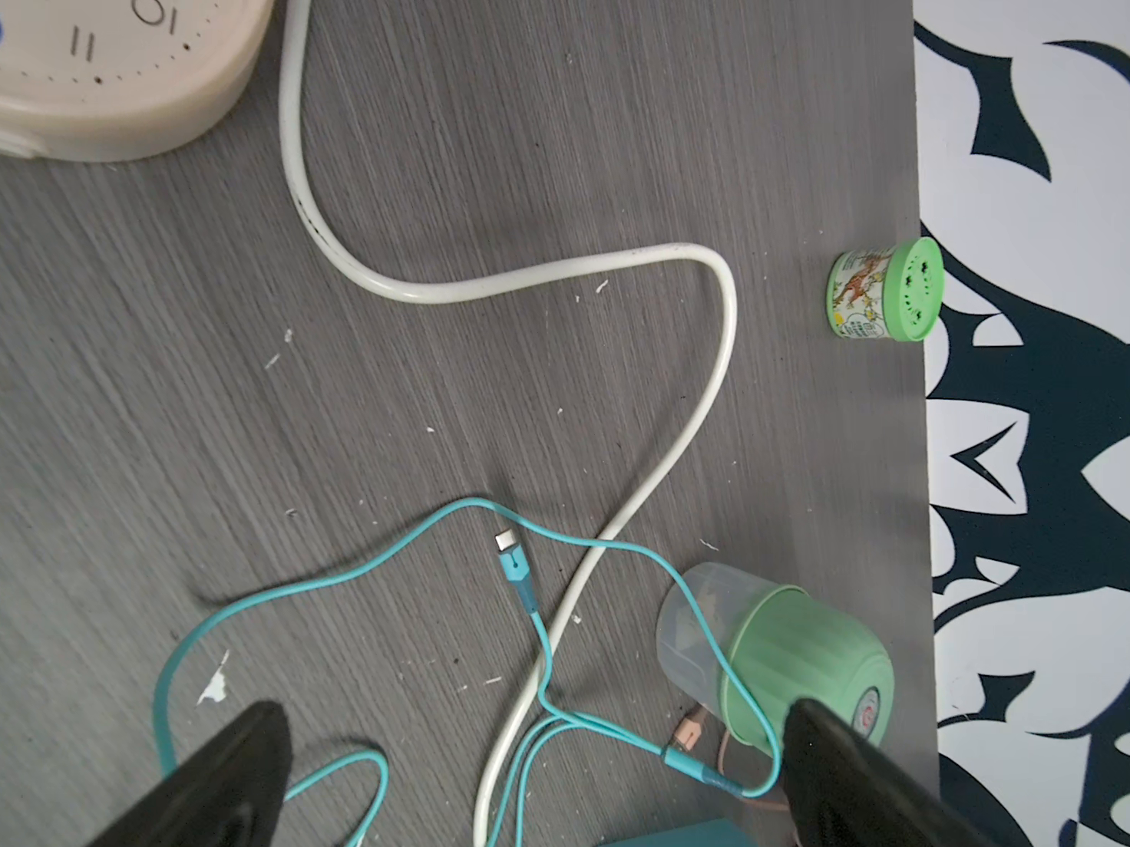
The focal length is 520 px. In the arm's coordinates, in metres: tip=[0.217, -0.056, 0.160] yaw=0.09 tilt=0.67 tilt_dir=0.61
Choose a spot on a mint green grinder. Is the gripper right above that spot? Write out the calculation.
Mint green grinder: pixel (801, 650)
Where the gripper would land: (329, 526)
Offset right in the image ≈ 0.200 m
Offset up in the image ≈ -0.073 m
Image right, in the arm's axes = (cos(yaw), sin(yaw)) = (cos(0.09), sin(0.09)) = (0.996, 0.090)
Image up, in the arm's axes = (-sin(yaw), cos(yaw)) = (-0.090, 0.996)
Move = offset right · image right + offset up · image up = 0.200 · (0.996, 0.090) + (-0.073) · (-0.090, 0.996) = (0.206, -0.055) m
New position = tip + move = (0.217, -0.056) + (0.206, -0.055) = (0.423, -0.111) m
Distance to move = √(0.206² + (-0.055)²) = 0.213 m
Lined up (within 0.02 m)? 0.213 ≥ 0.02, so no
